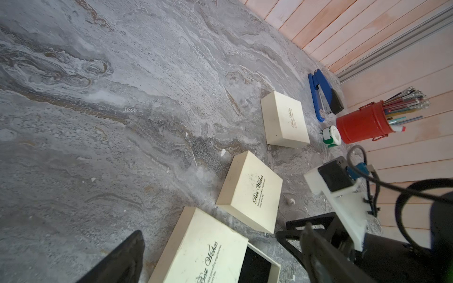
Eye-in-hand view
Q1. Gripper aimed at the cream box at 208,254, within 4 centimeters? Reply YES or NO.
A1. NO

